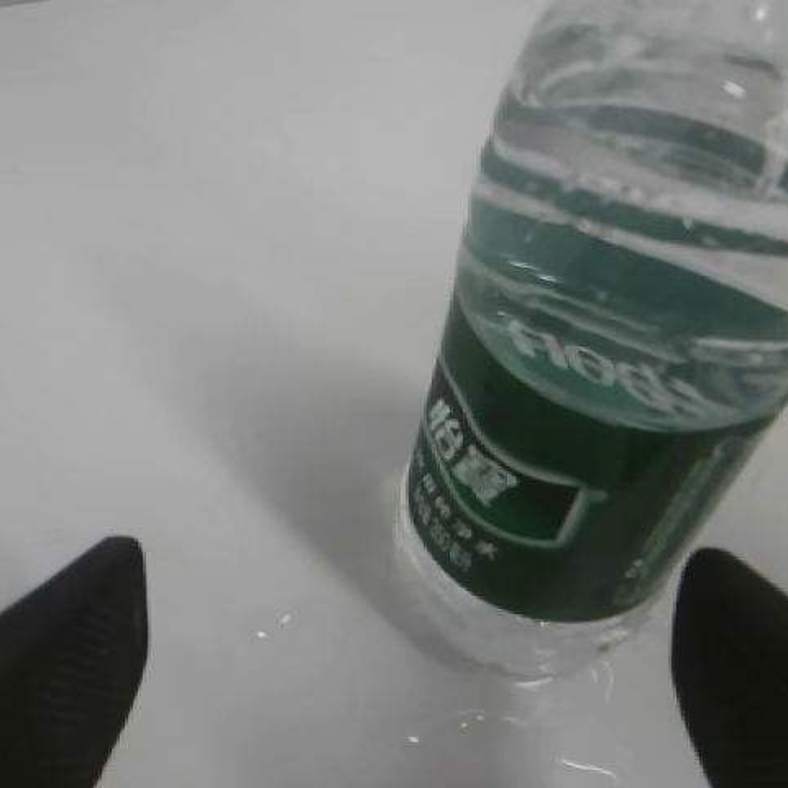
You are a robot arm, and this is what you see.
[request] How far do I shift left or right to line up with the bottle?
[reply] 2.5 cm to the right.
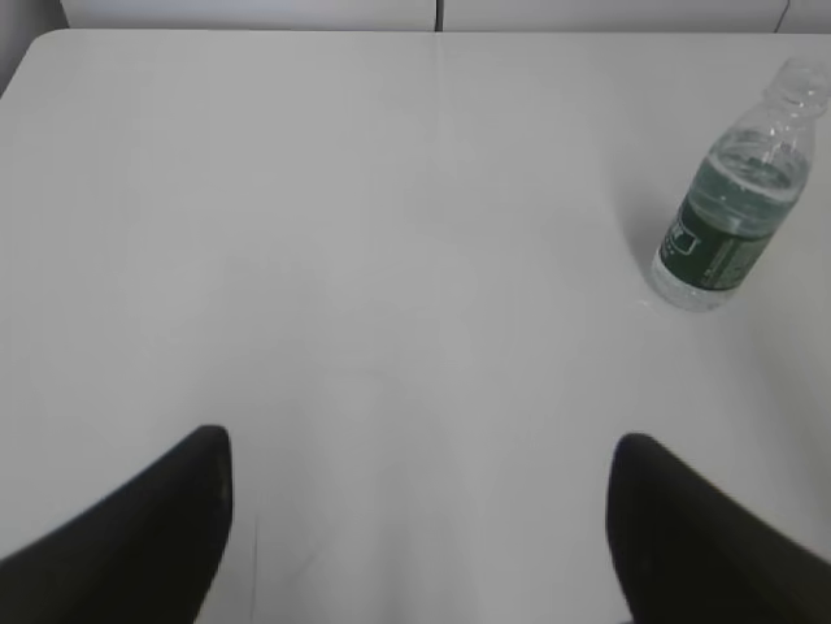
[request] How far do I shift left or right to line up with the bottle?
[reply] 18.4 cm to the right.
